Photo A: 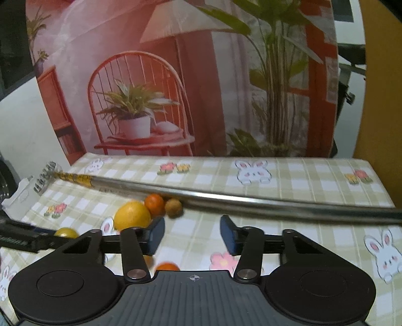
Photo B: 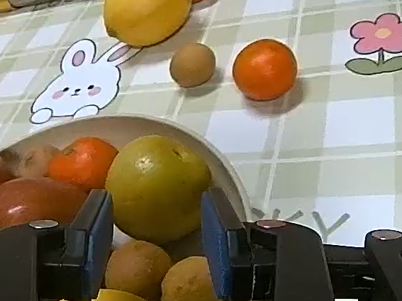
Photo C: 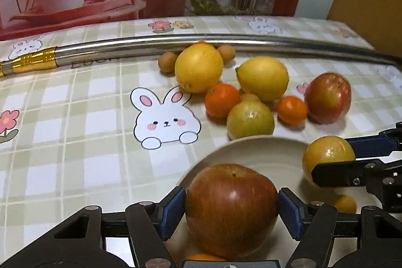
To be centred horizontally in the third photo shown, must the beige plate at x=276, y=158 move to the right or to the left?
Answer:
left
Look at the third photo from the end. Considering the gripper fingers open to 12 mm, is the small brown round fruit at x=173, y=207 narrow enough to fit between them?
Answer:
no
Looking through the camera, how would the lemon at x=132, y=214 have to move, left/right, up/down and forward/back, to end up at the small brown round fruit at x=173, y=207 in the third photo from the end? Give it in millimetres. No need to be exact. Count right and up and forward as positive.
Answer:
63, 7, 36
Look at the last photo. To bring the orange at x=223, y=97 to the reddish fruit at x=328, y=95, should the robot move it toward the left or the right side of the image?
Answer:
right
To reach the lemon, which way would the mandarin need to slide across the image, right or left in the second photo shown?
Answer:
left
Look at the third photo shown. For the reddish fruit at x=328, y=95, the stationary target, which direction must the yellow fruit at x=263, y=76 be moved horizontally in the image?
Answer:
right
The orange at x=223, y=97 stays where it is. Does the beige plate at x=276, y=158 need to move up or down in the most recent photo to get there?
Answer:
up
